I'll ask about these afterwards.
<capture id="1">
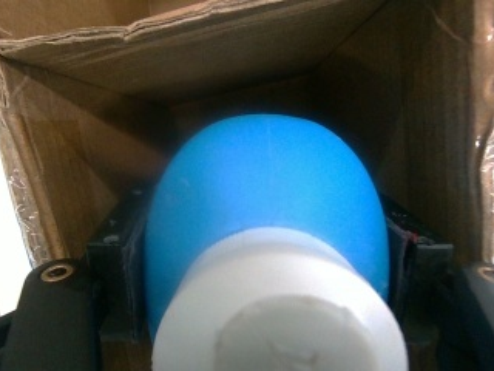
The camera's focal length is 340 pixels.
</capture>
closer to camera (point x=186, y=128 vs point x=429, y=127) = Point x=429, y=127
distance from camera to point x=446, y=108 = 8 centimetres
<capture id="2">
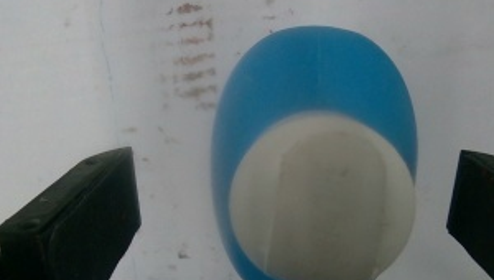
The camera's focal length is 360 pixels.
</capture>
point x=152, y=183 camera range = 26 centimetres
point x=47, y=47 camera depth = 24 centimetres
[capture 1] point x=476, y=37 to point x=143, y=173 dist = 12 centimetres
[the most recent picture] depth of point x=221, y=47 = 23 centimetres
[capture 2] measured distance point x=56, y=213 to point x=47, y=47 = 22 centimetres
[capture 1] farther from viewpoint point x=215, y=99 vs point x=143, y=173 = Point x=215, y=99
